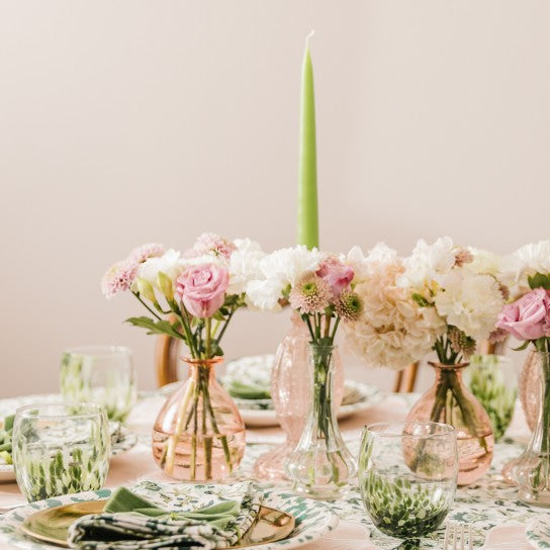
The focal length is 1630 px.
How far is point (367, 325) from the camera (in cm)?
154.6
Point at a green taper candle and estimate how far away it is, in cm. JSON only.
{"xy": [308, 161], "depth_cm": 161.2}
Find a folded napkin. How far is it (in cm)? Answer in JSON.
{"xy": [169, 518], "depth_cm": 132.5}
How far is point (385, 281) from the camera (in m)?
1.544
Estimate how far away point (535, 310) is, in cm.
149.1
